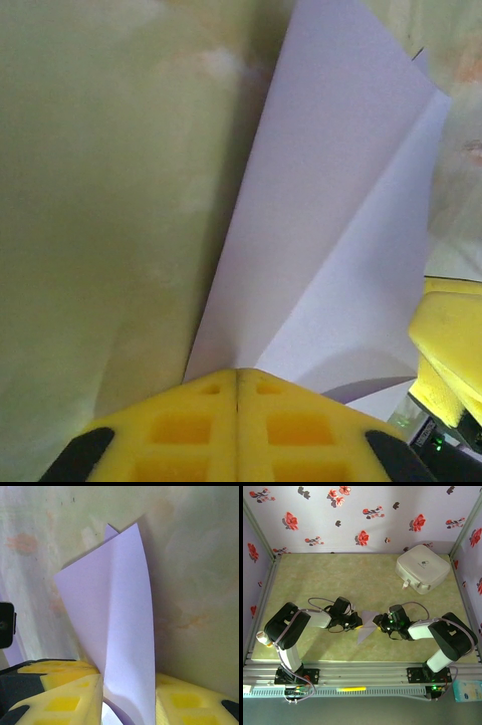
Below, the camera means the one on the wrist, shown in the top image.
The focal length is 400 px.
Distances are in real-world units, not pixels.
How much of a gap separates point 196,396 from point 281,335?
34mm

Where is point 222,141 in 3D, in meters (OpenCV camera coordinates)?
(-0.003, -0.017, 0.068)

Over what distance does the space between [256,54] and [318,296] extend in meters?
0.067

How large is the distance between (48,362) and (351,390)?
116mm

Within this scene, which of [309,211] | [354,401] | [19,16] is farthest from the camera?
[354,401]

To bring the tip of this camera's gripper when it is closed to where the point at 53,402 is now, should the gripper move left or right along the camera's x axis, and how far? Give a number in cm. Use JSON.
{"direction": "left", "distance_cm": 2.8}

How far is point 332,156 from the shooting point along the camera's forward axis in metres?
0.093

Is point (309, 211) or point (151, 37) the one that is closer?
point (151, 37)

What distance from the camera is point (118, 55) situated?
49mm

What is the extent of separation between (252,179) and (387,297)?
0.089 metres

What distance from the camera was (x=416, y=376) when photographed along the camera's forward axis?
15.7 cm

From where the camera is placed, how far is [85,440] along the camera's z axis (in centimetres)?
6.1

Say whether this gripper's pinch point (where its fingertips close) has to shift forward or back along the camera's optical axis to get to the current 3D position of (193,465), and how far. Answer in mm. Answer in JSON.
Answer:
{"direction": "back", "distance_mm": 38}

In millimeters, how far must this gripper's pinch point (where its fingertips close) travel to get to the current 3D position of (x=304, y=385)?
35

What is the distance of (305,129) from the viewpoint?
0.272 ft

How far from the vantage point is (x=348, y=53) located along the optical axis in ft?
0.277

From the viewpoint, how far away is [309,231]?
97 mm

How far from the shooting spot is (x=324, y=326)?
0.388 ft

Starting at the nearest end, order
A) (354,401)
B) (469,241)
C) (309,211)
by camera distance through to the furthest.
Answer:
(309,211), (354,401), (469,241)

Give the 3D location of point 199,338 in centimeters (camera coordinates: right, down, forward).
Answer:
(-0.8, 2.0, 8.0)

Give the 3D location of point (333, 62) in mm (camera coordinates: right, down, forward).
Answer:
(19, -37, 82)

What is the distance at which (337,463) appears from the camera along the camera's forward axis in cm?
5.8

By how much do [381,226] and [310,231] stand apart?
1.49 inches

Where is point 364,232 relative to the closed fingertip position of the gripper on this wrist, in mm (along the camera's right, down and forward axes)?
(38, -32, 23)

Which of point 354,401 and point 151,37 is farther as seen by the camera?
point 354,401

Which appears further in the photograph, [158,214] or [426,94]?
[426,94]
